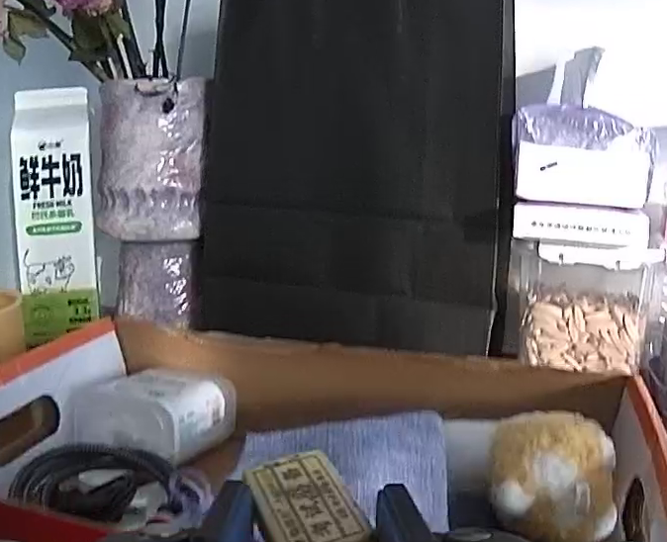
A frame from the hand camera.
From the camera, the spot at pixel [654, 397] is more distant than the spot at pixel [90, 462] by 183 millimetres.
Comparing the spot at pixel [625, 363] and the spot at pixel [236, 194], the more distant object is the spot at pixel [236, 194].
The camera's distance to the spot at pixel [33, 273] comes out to 630 millimetres.
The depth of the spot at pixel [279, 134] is 610 millimetres.
